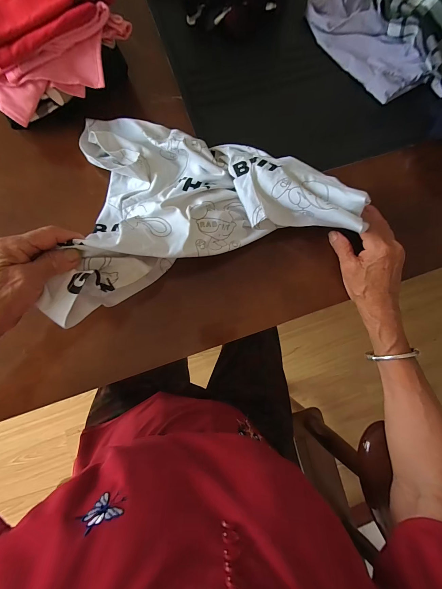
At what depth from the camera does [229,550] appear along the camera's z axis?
0.632ft

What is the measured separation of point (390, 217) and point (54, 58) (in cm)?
51.3

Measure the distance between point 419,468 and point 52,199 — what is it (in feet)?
1.863

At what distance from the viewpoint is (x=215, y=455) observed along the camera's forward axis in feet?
0.954

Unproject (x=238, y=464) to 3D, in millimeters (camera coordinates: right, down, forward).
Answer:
(18, 174, 280)

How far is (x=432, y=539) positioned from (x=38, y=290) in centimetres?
41.6

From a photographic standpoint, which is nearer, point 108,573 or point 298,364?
point 108,573

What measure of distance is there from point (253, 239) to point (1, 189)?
0.356m

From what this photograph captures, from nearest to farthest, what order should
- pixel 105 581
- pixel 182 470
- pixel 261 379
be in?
pixel 105 581 < pixel 182 470 < pixel 261 379

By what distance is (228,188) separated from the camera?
1.138ft

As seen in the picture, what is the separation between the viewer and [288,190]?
12.70 inches

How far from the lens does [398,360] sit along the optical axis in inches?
12.79

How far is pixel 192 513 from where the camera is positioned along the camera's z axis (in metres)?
0.221

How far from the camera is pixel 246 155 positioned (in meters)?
0.343

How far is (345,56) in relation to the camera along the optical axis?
16.92 inches

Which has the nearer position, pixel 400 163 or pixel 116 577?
pixel 116 577

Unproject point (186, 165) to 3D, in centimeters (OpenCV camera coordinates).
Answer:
(-4.7, -17.3, 36.8)

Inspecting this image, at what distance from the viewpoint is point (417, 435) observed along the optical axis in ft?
1.002

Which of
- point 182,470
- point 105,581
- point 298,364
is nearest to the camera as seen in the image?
point 105,581

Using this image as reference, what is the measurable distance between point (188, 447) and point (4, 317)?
0.731 ft

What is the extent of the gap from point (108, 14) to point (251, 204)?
0.856 ft

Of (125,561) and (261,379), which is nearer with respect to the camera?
(125,561)

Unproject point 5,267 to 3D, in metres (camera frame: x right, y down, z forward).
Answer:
(-0.190, -0.024, 0.242)
